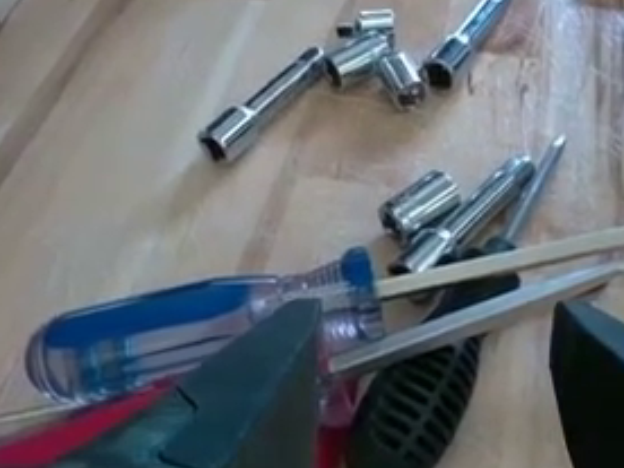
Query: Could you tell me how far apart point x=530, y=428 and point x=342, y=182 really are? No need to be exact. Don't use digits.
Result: Twelve centimetres
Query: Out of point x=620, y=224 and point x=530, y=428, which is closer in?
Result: Point x=530, y=428
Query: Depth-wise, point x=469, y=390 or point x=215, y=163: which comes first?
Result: Point x=469, y=390
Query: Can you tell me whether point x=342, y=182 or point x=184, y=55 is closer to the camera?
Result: Point x=342, y=182
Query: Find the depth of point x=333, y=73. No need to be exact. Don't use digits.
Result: Thirty-one centimetres
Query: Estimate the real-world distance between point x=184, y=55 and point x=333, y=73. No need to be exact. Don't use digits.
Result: Eight centimetres
